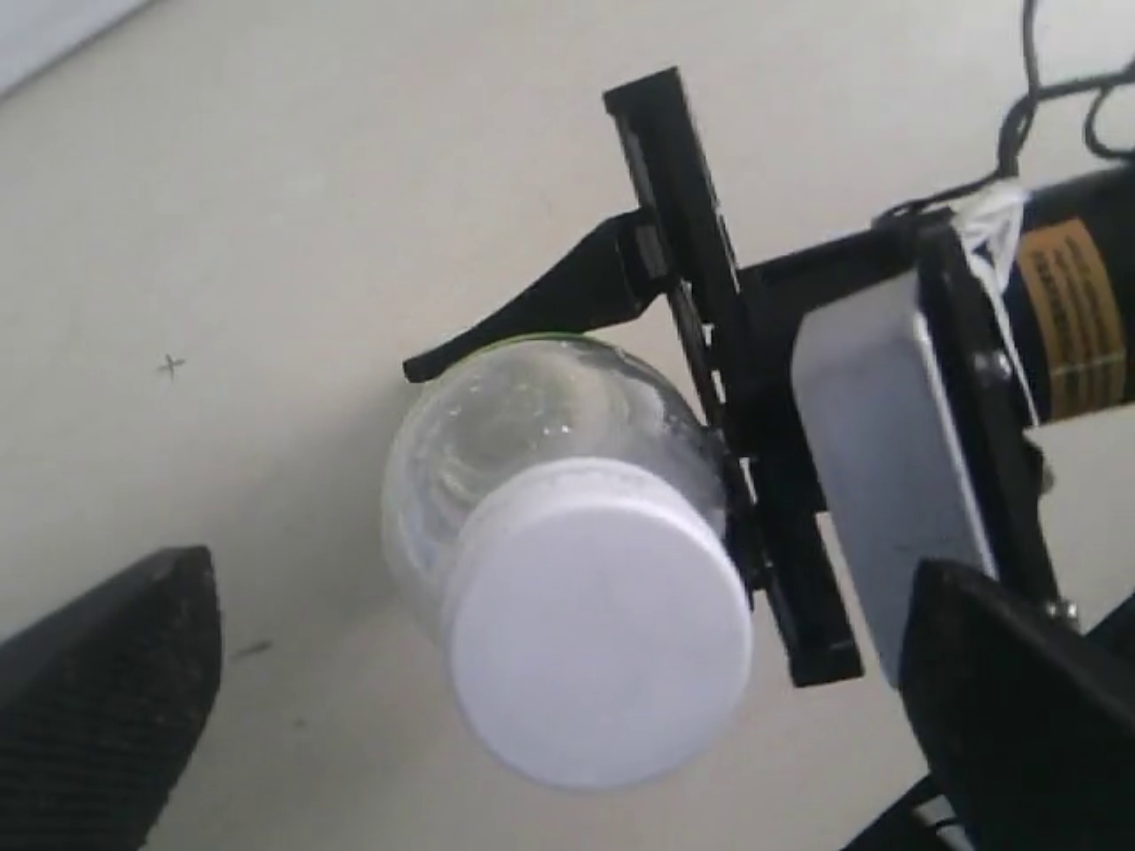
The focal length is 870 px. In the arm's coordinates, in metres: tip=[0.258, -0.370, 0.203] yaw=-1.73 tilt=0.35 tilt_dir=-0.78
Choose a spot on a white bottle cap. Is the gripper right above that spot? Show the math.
White bottle cap: at (596, 644)
Going straight down, the gripper lands at: (576, 619)
Offset right in the picture ≈ -0.001 m
Offset up in the picture ≈ 0.003 m
Picture right, in the arm's axes = (cos(yaw), sin(yaw)) = (cos(-1.73), sin(-1.73)) = (-0.159, -0.987)
Picture up, in the arm's axes = (-sin(yaw), cos(yaw)) = (0.987, -0.159)
Move = offset right × picture right + offset up × picture up = -0.001 × (-0.159, -0.987) + 0.003 × (0.987, -0.159) = (0.003, 0.001) m
New position = tip + move = (0.258, -0.370) + (0.003, 0.001) = (0.261, -0.369) m
Length of the move = √(0.003² + 0.001²) = 0.003 m
Lined up (within 0.02 m)? 0.003 < 0.02, so yes
